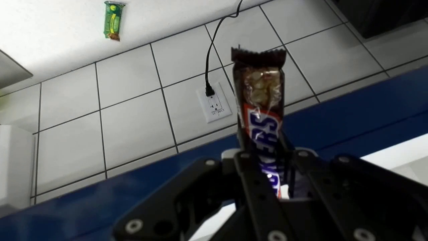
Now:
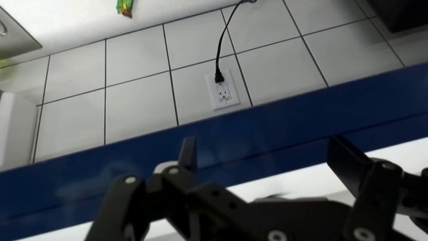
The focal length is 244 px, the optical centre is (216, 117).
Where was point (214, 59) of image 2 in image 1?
[203, 74]
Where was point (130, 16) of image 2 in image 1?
[118, 39]
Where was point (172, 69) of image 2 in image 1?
[164, 87]
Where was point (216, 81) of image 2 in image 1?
[207, 94]
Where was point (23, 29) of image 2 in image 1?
[14, 60]
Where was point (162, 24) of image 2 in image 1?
[149, 44]
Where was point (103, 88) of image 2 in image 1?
[98, 111]
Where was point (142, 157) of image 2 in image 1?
[150, 184]
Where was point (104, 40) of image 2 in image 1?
[94, 63]
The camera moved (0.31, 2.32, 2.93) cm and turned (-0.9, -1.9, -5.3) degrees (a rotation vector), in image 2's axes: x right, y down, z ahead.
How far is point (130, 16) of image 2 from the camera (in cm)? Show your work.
Same point in image 1: (118, 39)
Lens distortion: small
Corrected for the turn = (118, 39) rotated by (0.9, 1.9, 5.3) degrees = (134, 27)
Shift in y = 27 - 16 = 11 px
Pixels from centre = 27 - 117 = -90 px
Depth = (focal length * move down - pixels from centre * move ahead) / shift = (244 * 2.32 - (-90) * 2.93) / 11 = (566.08 - (-263.7)) / 11 = 829.78 / 11 = 75.4 cm
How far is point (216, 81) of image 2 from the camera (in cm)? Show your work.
Same point in image 1: (207, 94)
Lens distortion: small
Corrected for the turn = (207, 94) rotated by (0.9, 1.9, 5.3) degrees = (217, 90)
Shift in y = 90 - 81 = 9 px, too small to triangulate
Estimated depth ≈ 68.8 cm
